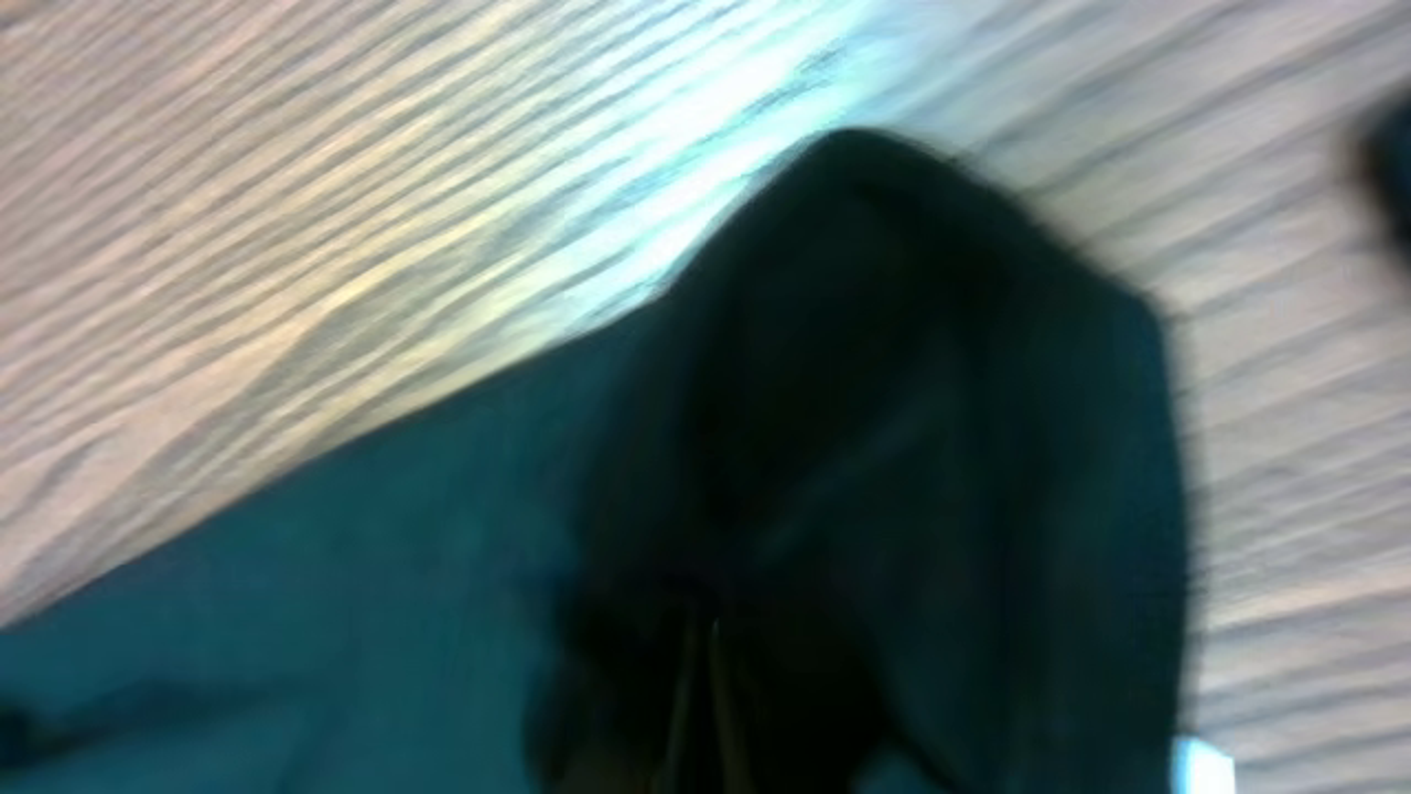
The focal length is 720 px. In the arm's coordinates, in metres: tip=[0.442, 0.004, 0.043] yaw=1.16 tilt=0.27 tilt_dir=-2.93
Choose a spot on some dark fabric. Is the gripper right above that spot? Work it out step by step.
Dark fabric: pixel (845, 462)
Going straight down, the gripper lands at: (738, 521)
Offset right in the image ≈ 0.020 m
Offset up in the image ≈ 0.013 m
Image right, in the arm's axes = (cos(yaw), sin(yaw)) = (cos(1.16), sin(1.16)) = (0.399, 0.917)
Image up, in the arm's axes = (-sin(yaw), cos(yaw)) = (-0.917, 0.399)
Move = offset right × image right + offset up × image up = 0.020 × (0.399, 0.917) + 0.013 × (-0.917, 0.399) = (-0.004, 0.024) m
Goal = tip + move = (0.442, 0.004) + (-0.004, 0.024) = (0.438, 0.028) m
Distance to move = √((-0.004)² + 0.024²) = 0.024 m
Lined up (within 0.02 m)? 0.024 ≥ 0.02, so no
